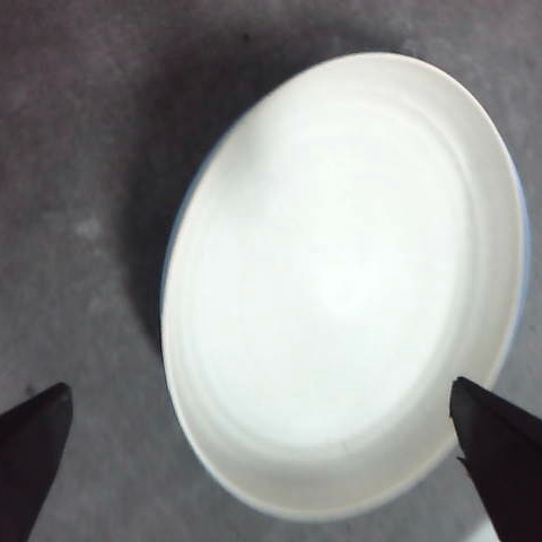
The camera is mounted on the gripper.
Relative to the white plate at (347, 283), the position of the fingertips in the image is lower.
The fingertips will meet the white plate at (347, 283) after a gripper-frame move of 3.9cm to the right, 2.2cm down and 12.6cm forward.
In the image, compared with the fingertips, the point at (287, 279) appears higher.
